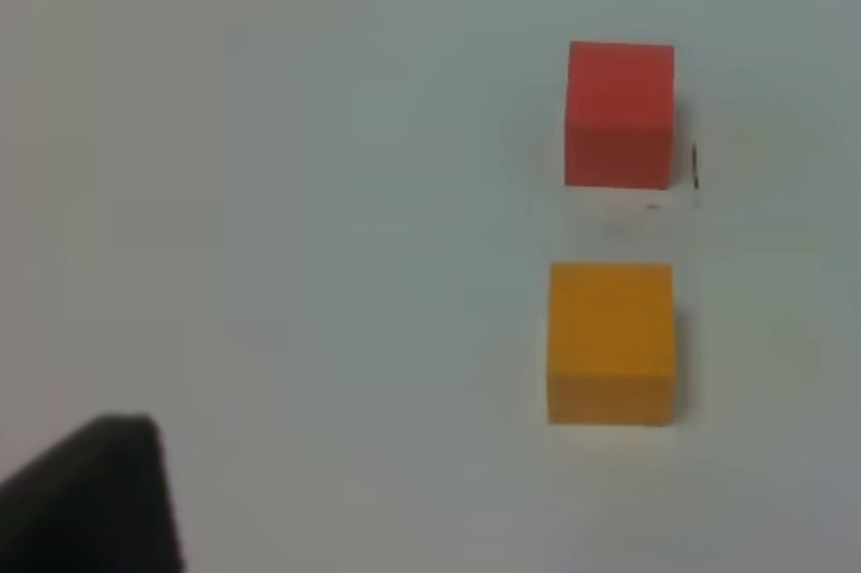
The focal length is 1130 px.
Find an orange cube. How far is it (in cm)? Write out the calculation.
Location: (609, 359)
Edges: (611, 264), (611, 422)
Size in pixels = 422 − 264 = 158 px
Physical size ≈ 5.2 cm
Depth = focal length × physical size ÷ size in pixels = 1130 × 5.2 ÷ 158 = 37.2 cm
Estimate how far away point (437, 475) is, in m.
0.367
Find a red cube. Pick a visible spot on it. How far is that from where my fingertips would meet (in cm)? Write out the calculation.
Where the fingertips would meet: pixel (610, 452), depth ≈ 12.0 cm
Red cube: pixel (617, 83), depth ≈ 42.0 cm
Forward = object depth − fingertip depth = 42.0 − 12.0 = 30.0 cm
Right of the fingertips ≈ 0.9 cm
Down from the fingertips ≈ -6.2 cm
Total distance = √(forward² + right² + down²) = √(30.0² + 0.9² + (-6.2)²) = 30.6 cm
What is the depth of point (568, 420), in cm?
37.6
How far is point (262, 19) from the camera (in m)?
0.494
